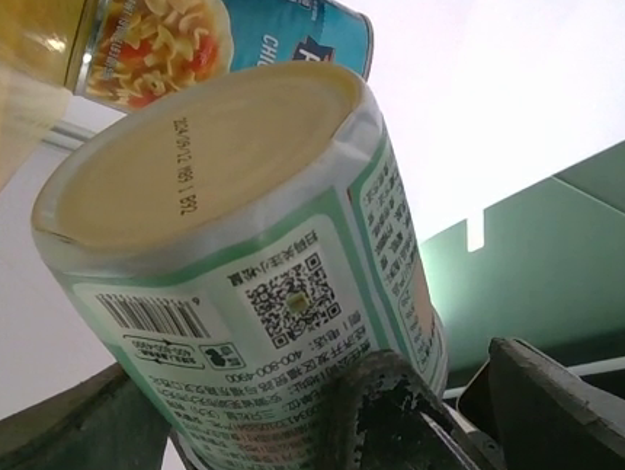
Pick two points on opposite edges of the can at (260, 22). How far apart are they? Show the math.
Physical size ≈ 11.8 cm
Edges: (90, 22), (369, 22)
Apparent size = 369 - 90 = 279 px
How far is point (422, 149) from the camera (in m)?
0.76
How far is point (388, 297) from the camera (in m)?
0.10
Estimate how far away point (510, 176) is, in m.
0.81
